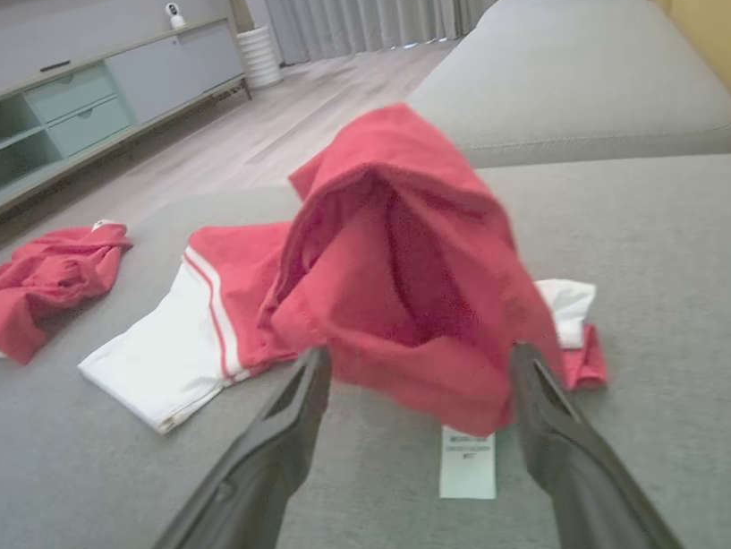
what is distance of the point at <16, 475> to the camera
[inches] Reply in plain English. Roughly 11.6 inches.
what is distance of the point at <249, 49> to the camera
[inches] Reply in plain English. Roughly 131.3 inches.
what is distance of the point at <730, 336> to the camera
[inches] Reply in plain English. Roughly 8.1 inches.
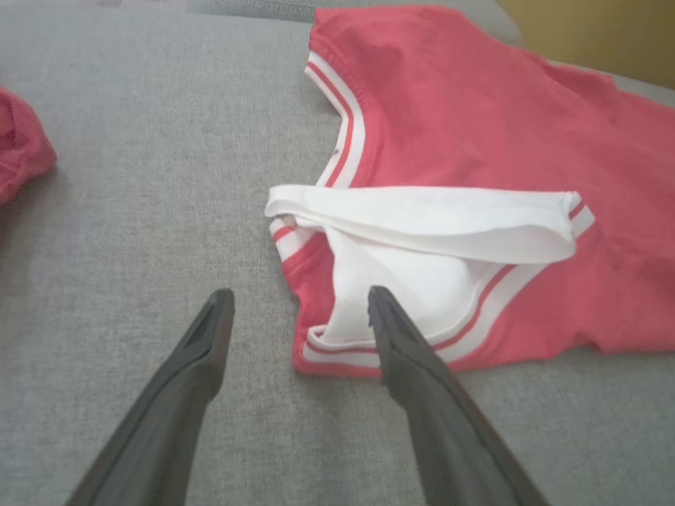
what is distance of the point at <635, 98> to the camera
[inches] Reply in plain English. Roughly 12.5 inches.
what is distance of the point at <122, 384> to the camera
[inches] Reply in plain English. Roughly 4.4 inches.
what is distance of the point at <627, 232> to the camera
[inches] Reply in plain English. Roughly 8.3 inches.
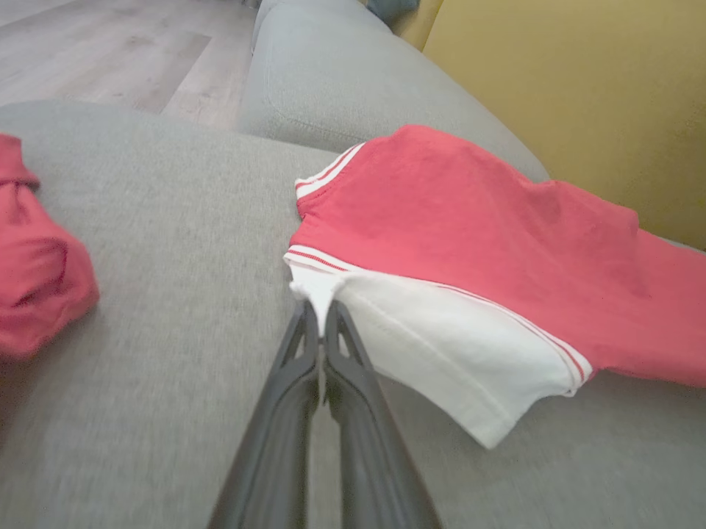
what is distance of the point at <266, 461> to the camera
[inches] Reply in plain English. Roughly 2.2 inches.
what is distance of the point at <250, 18> to the camera
[inches] Reply in plain English. Roughly 103.6 inches.
what is distance of the point at <104, 379> to the camera
[inches] Reply in plain English. Roughly 5.1 inches.
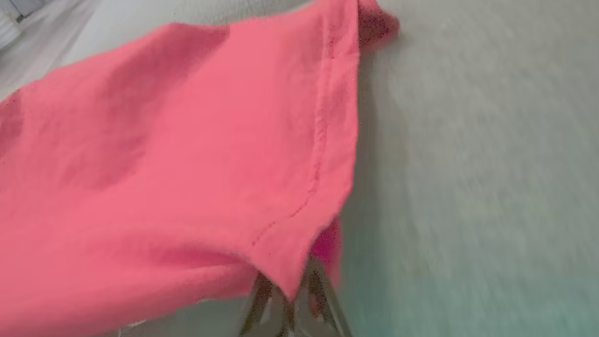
what is distance of the point at <468, 244> to the camera
[inches] Reply in plain English. Roughly 5.4 inches.
what is distance of the point at <385, 208> to the camera
[inches] Reply in plain English. Roughly 6.2 inches.
what is distance of the point at <209, 168> to the camera
[inches] Reply in plain English. Roughly 7.4 inches.
